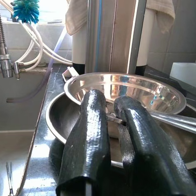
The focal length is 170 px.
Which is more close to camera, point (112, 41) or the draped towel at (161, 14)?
Point (112, 41)
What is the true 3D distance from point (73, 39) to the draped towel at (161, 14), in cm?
22.8 cm
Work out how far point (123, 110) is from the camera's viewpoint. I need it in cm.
8.2 cm
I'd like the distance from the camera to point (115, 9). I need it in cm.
29.0 cm
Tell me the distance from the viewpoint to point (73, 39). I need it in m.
0.405 m
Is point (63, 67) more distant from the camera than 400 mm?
Yep
